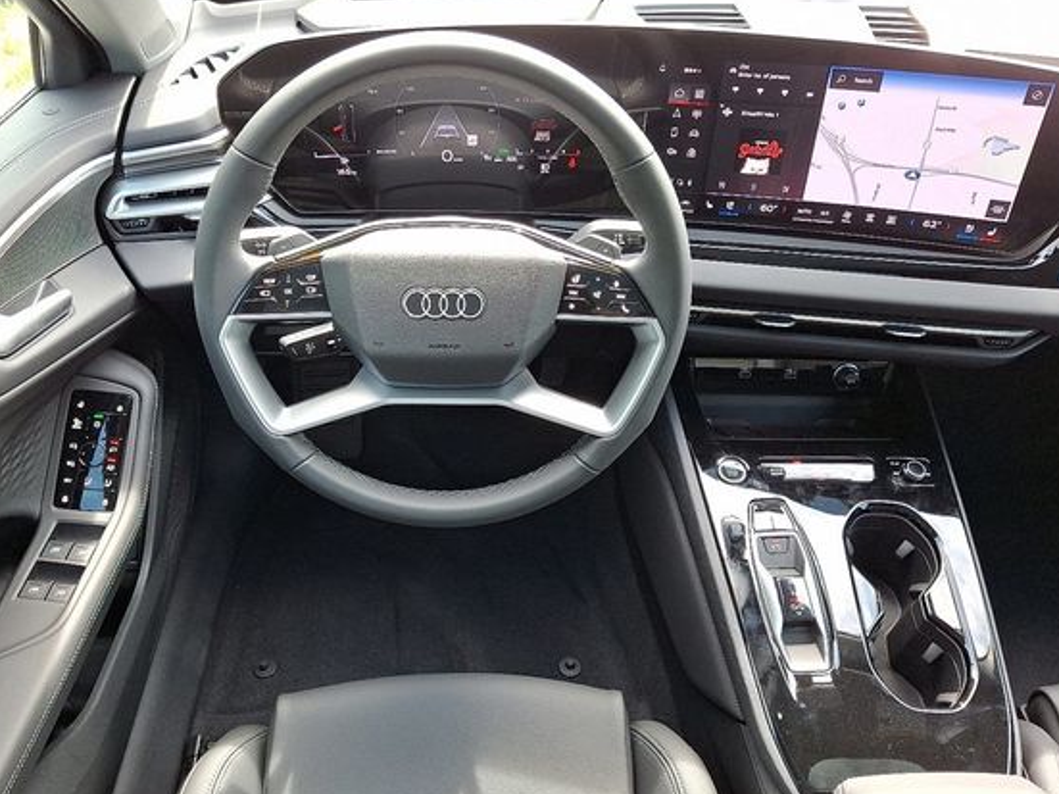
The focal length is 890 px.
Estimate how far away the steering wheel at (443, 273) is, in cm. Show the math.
Edges: (193, 276), (692, 276)
Real span ≈ 38.3 cm
Apparent span = 692 − 193 = 499 px
Distance from the camera = focal length × real span / apparent span = 890 × 38.3 / 499 = 68.3 cm
